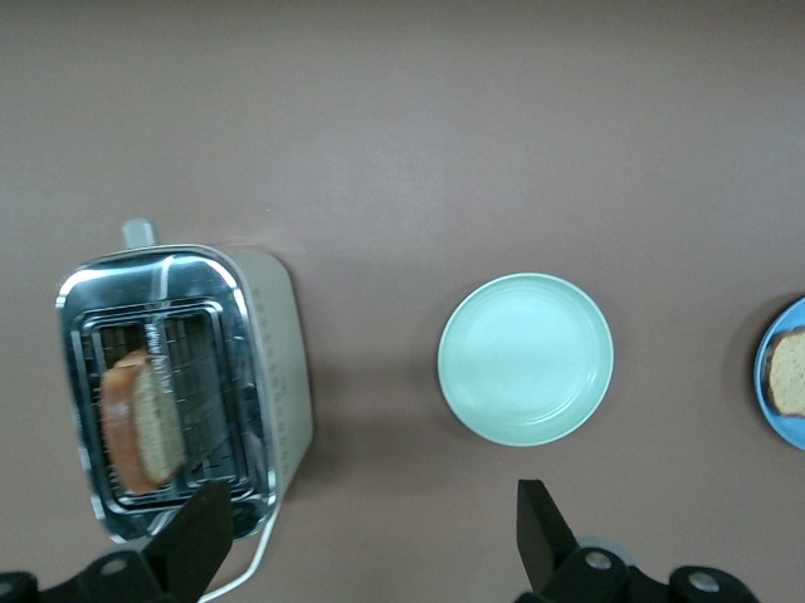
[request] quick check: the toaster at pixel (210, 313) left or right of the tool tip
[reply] left
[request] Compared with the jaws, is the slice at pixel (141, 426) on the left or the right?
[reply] left
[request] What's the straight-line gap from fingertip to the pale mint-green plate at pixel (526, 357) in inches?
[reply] roughly 16.8 inches
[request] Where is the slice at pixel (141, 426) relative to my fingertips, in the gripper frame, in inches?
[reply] left 7.2 inches / down 1.6 inches / forward 7.3 inches
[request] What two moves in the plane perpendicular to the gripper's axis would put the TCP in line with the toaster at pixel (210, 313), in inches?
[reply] left 5.6 inches / up 1.5 inches
